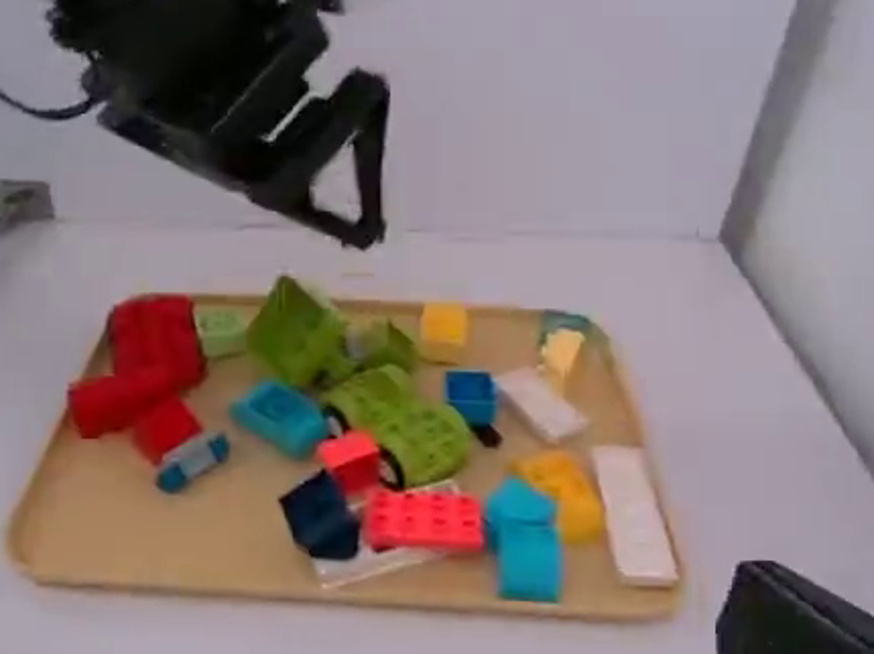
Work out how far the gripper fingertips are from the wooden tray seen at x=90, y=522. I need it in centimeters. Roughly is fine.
about 41 cm

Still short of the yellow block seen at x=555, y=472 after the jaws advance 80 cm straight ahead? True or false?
false

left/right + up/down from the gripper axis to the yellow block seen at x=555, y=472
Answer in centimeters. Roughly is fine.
12 cm to the right, then 22 cm down

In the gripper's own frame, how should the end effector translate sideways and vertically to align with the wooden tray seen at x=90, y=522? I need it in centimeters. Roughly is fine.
15 cm to the left, then 24 cm down

